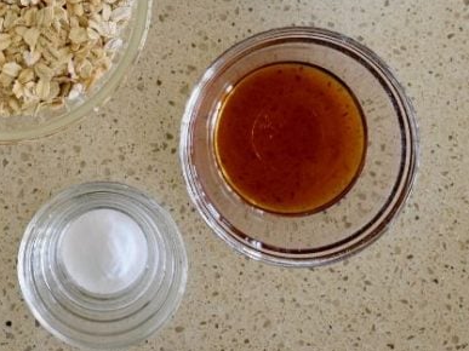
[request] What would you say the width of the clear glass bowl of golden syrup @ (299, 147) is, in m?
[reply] around 0.108m
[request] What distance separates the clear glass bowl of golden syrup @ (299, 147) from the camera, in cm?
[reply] around 63.4cm
